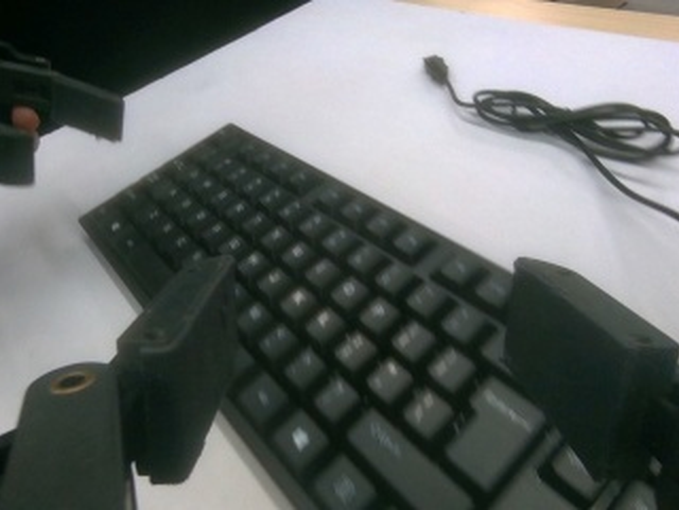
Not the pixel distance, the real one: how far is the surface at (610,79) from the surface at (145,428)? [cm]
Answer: around 37.2 cm
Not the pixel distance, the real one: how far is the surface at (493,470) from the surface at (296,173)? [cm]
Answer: around 19.3 cm
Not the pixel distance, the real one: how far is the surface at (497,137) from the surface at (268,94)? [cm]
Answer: around 20.5 cm
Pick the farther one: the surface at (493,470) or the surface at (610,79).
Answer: the surface at (610,79)
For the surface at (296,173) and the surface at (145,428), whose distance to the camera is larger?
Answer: the surface at (296,173)
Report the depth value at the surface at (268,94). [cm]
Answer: around 40.5 cm
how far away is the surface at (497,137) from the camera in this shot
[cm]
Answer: around 30.4 cm
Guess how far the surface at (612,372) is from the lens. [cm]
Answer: around 7.0 cm
